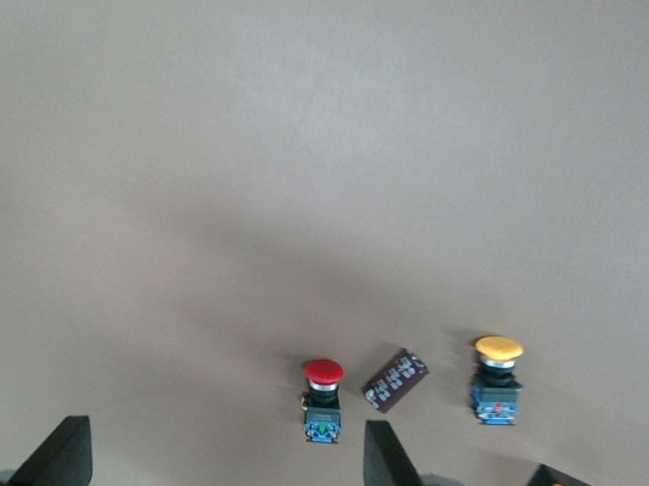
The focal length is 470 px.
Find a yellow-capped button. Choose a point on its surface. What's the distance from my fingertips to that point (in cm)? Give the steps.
Where the fingertips would meet: at (232, 431), depth ≈ 16.4 cm
Yellow-capped button: at (498, 349), depth ≈ 43.0 cm
Ahead = object depth - fingertip depth = 43.0 - 16.4 = 26.6 cm
Right of the fingertips ≈ 22.8 cm
Down from the fingertips ≈ 2.2 cm
Distance = √(ahead² + right² + down²) = √(26.6² + 22.8² + 2.2²) = 35.1 cm
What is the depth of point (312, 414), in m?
0.462
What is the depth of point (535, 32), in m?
0.400
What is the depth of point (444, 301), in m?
0.455
